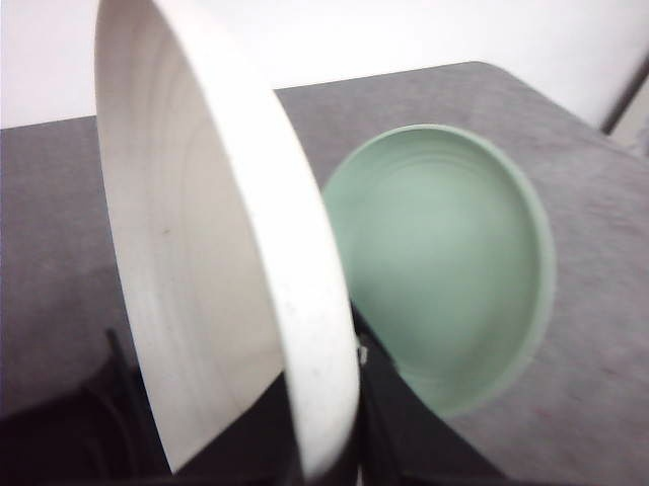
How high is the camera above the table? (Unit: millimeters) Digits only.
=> 336
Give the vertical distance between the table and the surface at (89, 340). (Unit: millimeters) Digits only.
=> 0
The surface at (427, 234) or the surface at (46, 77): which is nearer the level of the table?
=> surface at (46, 77)
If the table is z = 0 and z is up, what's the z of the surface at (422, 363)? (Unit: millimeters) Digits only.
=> 53
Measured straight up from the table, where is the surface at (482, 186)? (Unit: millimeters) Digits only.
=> 161
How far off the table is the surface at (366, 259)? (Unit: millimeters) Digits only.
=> 68
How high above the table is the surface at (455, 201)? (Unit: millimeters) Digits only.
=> 140
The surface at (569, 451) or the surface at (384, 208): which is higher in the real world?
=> surface at (384, 208)
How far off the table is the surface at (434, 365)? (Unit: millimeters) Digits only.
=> 59
